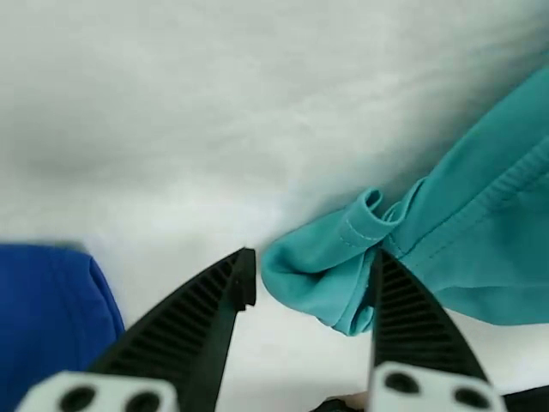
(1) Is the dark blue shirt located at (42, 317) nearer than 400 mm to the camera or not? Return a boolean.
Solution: True
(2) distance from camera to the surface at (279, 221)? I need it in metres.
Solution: 0.160 m, roughly.
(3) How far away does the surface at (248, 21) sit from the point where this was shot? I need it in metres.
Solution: Estimated at 0.114 m.
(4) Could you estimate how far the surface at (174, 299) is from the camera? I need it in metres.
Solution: The camera is 0.101 m from the surface at (174, 299).
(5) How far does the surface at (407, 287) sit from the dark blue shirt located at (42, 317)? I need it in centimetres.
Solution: Roughly 15.2 cm in a straight line.
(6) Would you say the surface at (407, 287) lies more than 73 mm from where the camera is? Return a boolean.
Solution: True
